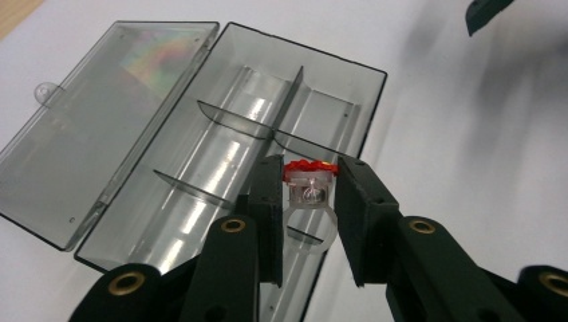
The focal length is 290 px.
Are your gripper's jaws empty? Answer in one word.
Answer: No
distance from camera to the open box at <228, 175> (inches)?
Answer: Its depth is about 8.5 in.
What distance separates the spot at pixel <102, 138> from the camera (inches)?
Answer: Roughly 9.0 in.
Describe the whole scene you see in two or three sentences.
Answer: Black gripper jaws hold a small ring-like object with a clear band and a red part on top. Below it, a clear plastic case with divided compartments lies open on a white surface. Part of a dark object shows at the upper right.
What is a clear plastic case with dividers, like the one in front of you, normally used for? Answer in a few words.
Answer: Sorting and storing small items
